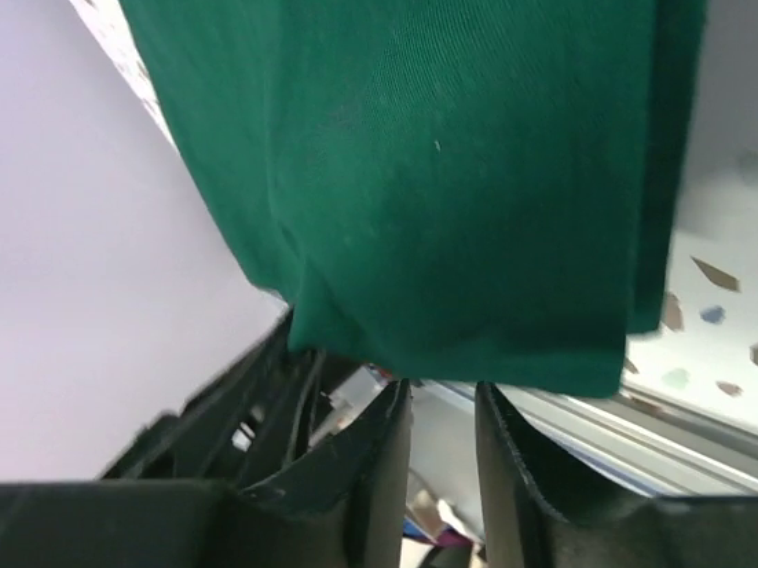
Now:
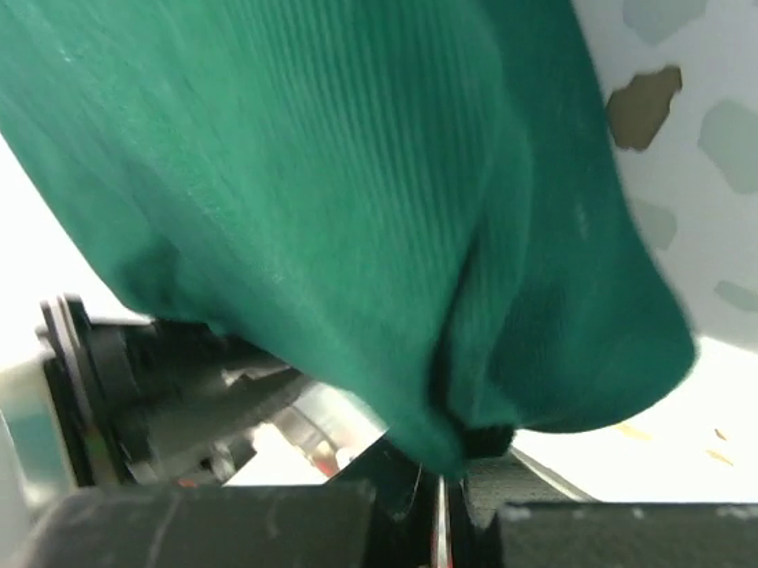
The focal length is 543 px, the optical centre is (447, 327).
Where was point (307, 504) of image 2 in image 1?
on the gripper
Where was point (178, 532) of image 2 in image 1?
on the gripper
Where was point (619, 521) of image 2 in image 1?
on the gripper
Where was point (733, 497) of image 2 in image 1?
on the gripper
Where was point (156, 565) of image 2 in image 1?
on the gripper
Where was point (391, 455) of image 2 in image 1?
on the gripper
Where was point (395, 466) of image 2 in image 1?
on the gripper
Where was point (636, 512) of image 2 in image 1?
on the gripper
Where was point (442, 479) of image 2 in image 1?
on the gripper
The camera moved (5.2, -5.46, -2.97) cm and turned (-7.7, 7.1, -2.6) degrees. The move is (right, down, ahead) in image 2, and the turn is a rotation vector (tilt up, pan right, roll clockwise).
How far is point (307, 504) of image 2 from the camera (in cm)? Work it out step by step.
In image 1: it moves with the camera, so can't triangulate
Estimated depth ≈ 3.3 cm
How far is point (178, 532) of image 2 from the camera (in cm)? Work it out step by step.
In image 1: it moves with the camera, so can't triangulate
Estimated depth ≈ 3.2 cm
